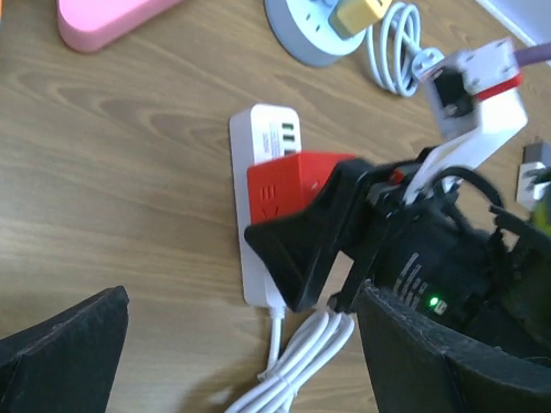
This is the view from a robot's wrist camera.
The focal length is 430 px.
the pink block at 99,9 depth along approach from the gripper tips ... 20.0 cm.
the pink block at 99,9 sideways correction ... Left: 9.2 cm.
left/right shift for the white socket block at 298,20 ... Right: 4.0 cm.
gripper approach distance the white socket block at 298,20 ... 29.5 cm.
